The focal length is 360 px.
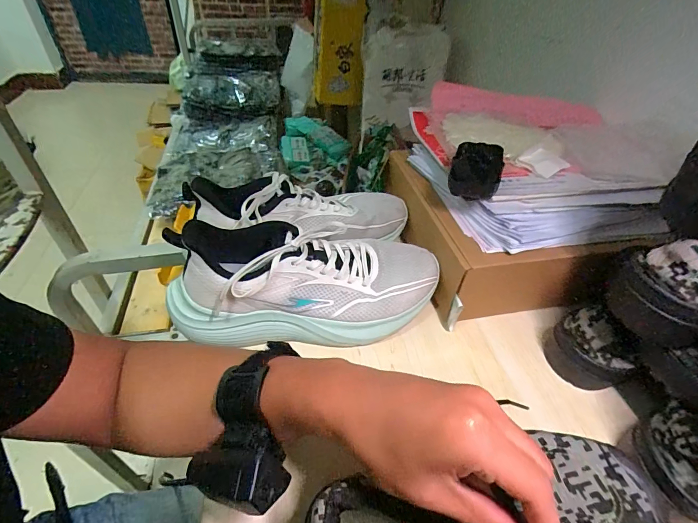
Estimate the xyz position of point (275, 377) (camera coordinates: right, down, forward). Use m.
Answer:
(-0.051, 0.080, 0.247)

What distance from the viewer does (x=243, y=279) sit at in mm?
323

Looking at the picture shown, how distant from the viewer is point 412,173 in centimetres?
49.3

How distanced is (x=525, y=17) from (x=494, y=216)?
2.012 feet

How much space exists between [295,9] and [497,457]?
9.492ft

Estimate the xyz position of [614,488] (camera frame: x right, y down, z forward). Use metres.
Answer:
(0.190, 0.163, 0.257)

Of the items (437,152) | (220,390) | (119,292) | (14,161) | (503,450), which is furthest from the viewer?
(119,292)

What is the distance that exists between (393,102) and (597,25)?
0.47 metres

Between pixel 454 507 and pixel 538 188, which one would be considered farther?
pixel 538 188

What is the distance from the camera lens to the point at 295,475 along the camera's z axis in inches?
11.16

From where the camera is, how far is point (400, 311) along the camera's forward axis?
0.37 meters

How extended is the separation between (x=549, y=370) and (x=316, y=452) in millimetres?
255

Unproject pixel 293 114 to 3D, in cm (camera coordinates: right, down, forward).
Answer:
(-24.2, -64.1, 155.5)

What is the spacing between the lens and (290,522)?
10.42 inches

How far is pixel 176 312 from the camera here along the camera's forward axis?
13.64 inches

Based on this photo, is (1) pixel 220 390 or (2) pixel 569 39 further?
(2) pixel 569 39

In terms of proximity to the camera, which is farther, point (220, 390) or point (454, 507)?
point (220, 390)

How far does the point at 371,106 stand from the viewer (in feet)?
3.36

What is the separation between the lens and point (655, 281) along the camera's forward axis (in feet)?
0.86

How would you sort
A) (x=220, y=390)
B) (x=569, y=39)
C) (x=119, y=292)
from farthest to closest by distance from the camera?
1. (x=119, y=292)
2. (x=569, y=39)
3. (x=220, y=390)

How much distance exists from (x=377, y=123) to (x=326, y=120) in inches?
17.83

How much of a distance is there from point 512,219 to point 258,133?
4.023ft

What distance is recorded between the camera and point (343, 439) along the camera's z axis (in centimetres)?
20.4
